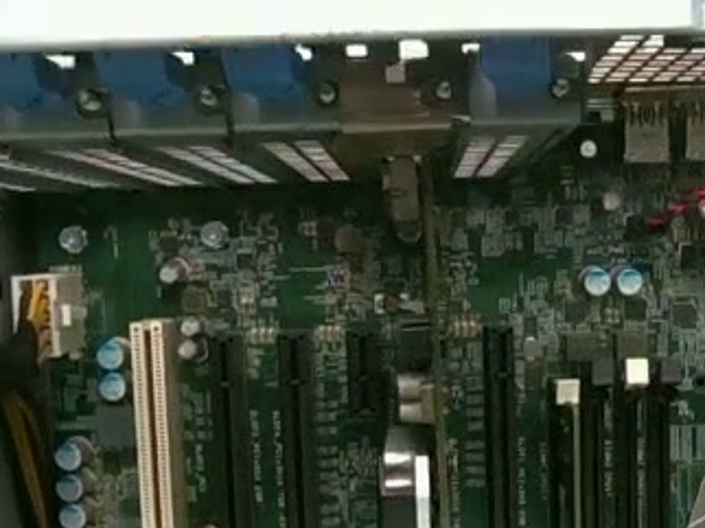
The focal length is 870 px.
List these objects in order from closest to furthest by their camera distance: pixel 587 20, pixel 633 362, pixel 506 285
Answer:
1. pixel 587 20
2. pixel 633 362
3. pixel 506 285

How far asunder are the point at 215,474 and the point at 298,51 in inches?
6.25

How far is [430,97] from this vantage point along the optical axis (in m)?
0.151

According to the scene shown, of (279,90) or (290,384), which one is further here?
(290,384)

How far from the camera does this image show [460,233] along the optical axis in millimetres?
260

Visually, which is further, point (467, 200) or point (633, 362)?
point (467, 200)

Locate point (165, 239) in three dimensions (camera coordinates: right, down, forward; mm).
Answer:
(-55, -7, 267)

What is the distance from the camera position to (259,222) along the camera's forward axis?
0.266 m

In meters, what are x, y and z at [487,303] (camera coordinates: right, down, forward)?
(0.041, 0.012, 0.259)

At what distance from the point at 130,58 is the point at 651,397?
0.587 feet

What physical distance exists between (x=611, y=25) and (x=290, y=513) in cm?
19.3

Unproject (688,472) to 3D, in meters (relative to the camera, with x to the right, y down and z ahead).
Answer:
(0.104, 0.064, 0.254)

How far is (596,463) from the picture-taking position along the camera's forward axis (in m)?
0.254

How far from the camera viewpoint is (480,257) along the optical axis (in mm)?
260

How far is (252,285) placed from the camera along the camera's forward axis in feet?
0.871

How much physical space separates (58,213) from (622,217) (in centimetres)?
16.9

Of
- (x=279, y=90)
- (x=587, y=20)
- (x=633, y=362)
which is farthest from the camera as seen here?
(x=633, y=362)

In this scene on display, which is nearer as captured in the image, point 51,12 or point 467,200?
point 51,12

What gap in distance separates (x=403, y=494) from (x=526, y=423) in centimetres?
8.0

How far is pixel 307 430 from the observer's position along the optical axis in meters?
0.258

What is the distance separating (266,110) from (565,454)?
14.4cm

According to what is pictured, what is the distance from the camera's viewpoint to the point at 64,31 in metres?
0.115

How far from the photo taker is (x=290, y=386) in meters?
0.260
